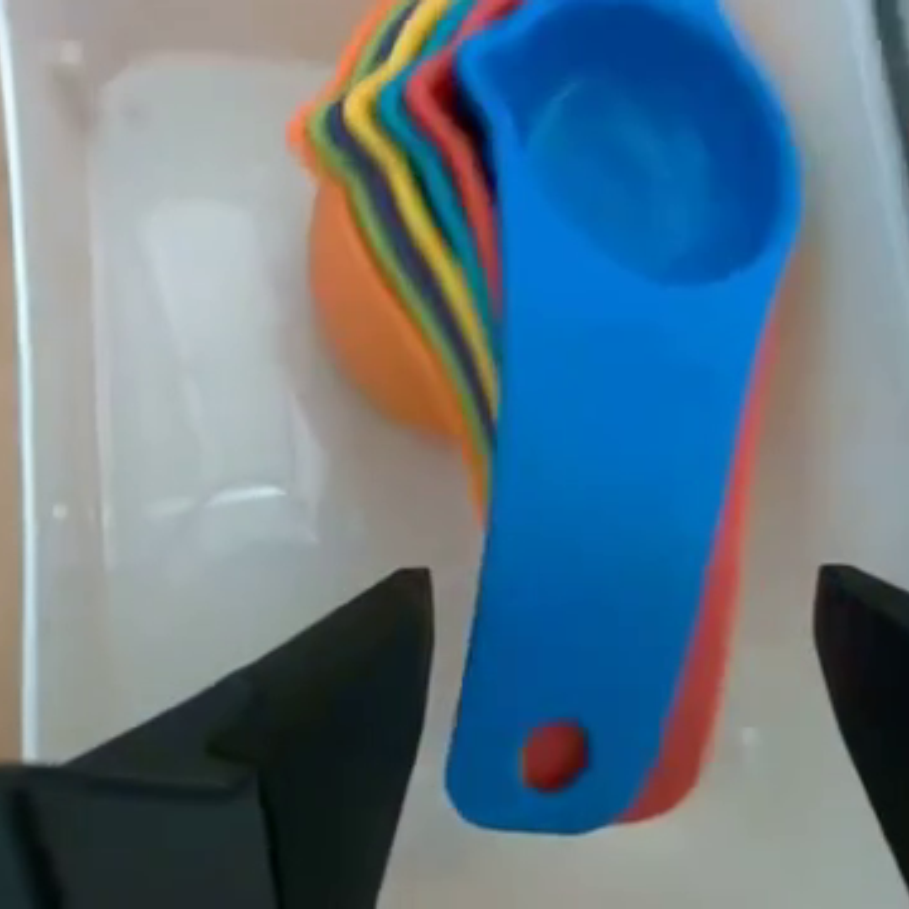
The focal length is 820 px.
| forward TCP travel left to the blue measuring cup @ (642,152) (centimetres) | 3.1 |
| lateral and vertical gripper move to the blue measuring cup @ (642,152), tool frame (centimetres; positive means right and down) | (0.4, -5.6) |
